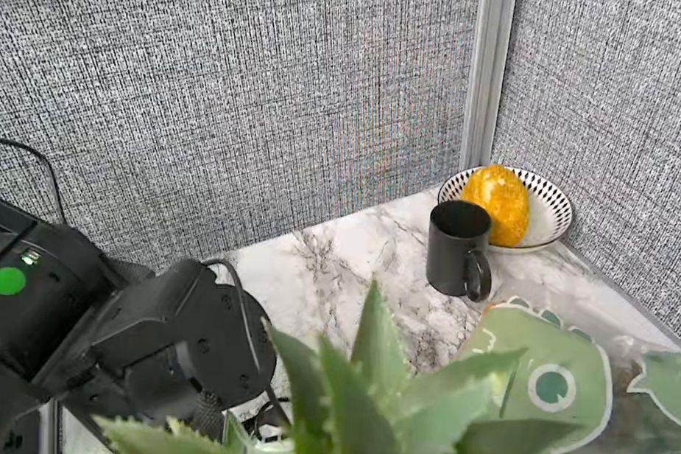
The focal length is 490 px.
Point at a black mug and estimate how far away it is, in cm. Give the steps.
Pixel: (459, 224)
Edges: (427, 250), (484, 250)
Size in the image = 484 - 427 = 57 px
Real size ≈ 7.8 cm
Distance = focal length * real size / size in the image = 490 * 7.8 / 57 = 67.1 cm
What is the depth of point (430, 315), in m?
0.677
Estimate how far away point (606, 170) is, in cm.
72.1
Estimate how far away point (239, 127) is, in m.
0.742
